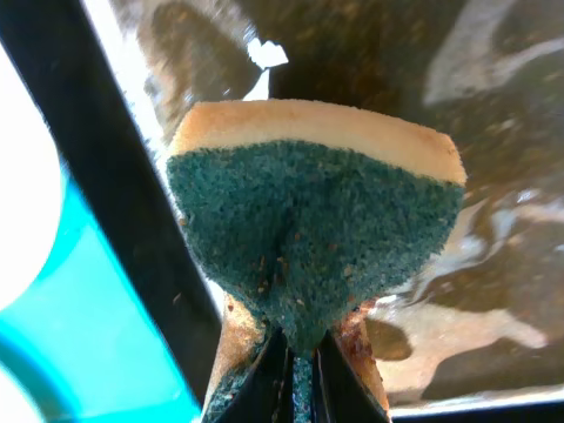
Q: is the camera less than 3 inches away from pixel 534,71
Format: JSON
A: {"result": false}
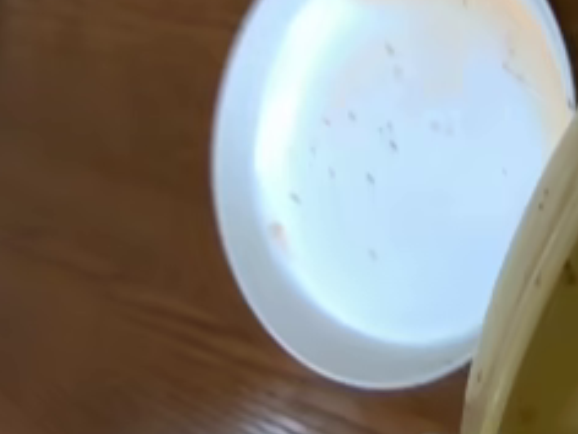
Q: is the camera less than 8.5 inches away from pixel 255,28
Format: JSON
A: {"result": false}
